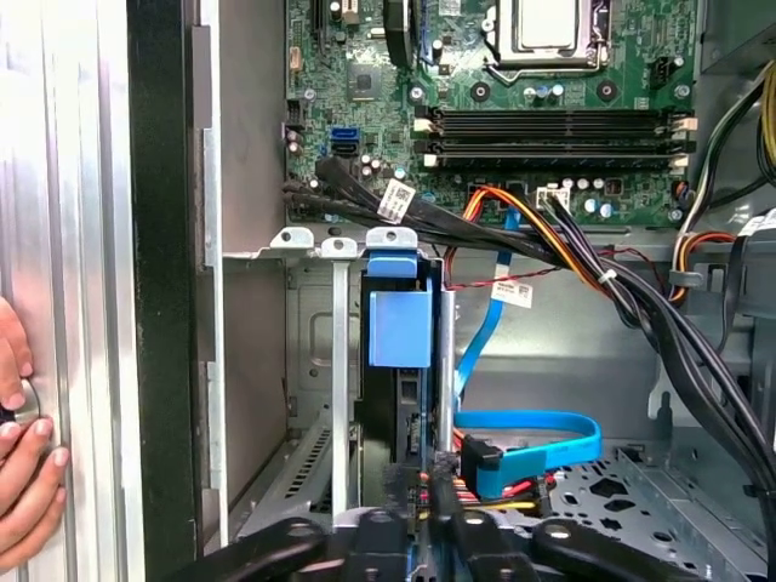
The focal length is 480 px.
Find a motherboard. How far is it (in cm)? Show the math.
Pixel: (485, 85)
Edge pixels: (287, 113), (691, 113)
Apparent size = 691 - 287 = 404 px
Actual size ≈ 23.5 cm
Depth = focal length · actual size / apparent size = 480 · 23.5 / 404 = 27.9 cm
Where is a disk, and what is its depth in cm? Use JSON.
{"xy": [399, 365], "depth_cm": 16.6}
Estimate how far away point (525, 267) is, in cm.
25.8
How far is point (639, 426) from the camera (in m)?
0.317
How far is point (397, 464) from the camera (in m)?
0.172
